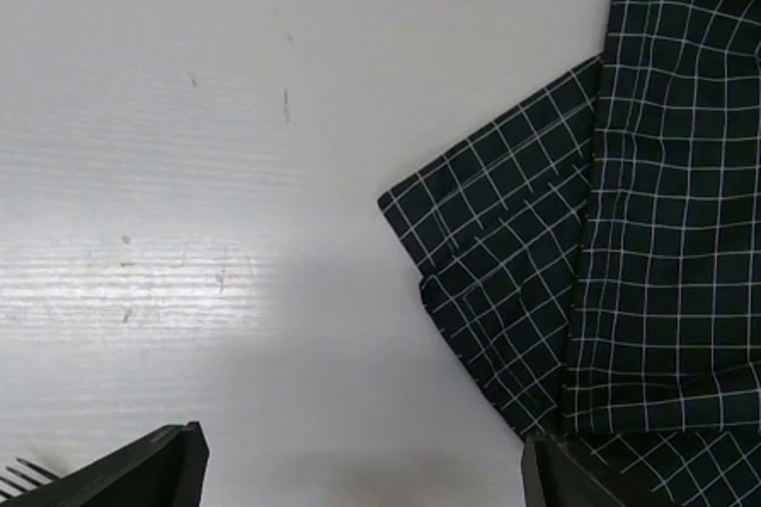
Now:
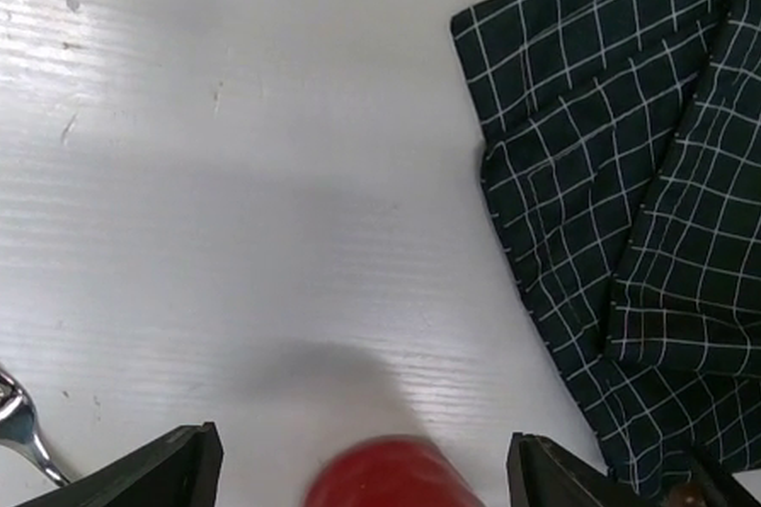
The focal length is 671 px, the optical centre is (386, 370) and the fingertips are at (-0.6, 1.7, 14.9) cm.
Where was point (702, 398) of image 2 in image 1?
[672, 459]
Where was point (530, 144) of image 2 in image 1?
[459, 273]
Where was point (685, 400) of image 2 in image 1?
[654, 462]
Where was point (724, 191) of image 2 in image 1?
[641, 282]
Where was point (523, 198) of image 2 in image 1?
[462, 313]
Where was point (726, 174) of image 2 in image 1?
[637, 269]
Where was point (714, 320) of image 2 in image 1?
[655, 385]
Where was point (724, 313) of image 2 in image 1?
[668, 380]
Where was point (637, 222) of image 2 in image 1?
[572, 319]
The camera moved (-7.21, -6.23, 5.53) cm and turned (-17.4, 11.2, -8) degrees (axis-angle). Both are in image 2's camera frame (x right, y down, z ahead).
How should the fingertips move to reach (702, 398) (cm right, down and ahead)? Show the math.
Match in image 1: (672, 459)
Lens distortion: small
Corrected for the turn = (672, 459) rotated by (17.4, -11.2, 8) degrees = (526, 282)
Shift in x = 526 - 702 = -176 px
Pixels from centre = 526 - 386 = 140 px
Depth = (focal length × move right - pixels from centre × move ahead) / shift = (671 × (-7.21) - 140 × 5.53) / (-176) = (-4837.91 - 774.2) / (-176) = -5612.11 / (-176) = 31.9 cm
Right of the camera = (x - centre x) × depth / focal length = (702 - 386) × 31.9 / 671 = 15.0 cm
Down from the camera = (y - centre y) × depth / focal length = (398 - 370) × 31.9 / 671 = 1.3 cm
From the fingertips = (right, down, depth) - fingertips = (15.0, 1.3, 31.9) - (-0.6, 1.7, 14.9) = (15.6, -0.4, 17.0) cm
Would closing now pinch that exact spot? no
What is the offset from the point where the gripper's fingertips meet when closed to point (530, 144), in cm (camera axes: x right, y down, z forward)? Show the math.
Match in image 1: (459, 273)
Lens distortion: small
Corrected for the turn = (459, 273) rotated by (17.4, -11.2, 8) degrees = (357, 52)
Shift in x = 357 - 530 = -173 px
Pixels from centre = 357 - 386 = -29 px
Depth = (focal length × move right - pixels from centre × move ahead) / shift = (671 × (-7.21) - (-29) × 5.53) / (-173) = (-4837.91 - (-160.37)) / (-173) = -4677.54 / (-173) = 27.0 cm
Right of the camera = (x - centre x) × depth / focal length = (530 - 386) × 27.0 / 671 = 5.8 cm
Down from the camera = (y - centre y) × depth / focal length = (144 - 370) × 27.0 / 671 = -9.1 cm
From the fingertips = (right, down, depth) - fingertips = (5.8, -9.1, 27.0) - (-0.6, 1.7, 14.9) = (6.4, -10.8, 12.1) cm
Would closing now pinch that exact spot? no
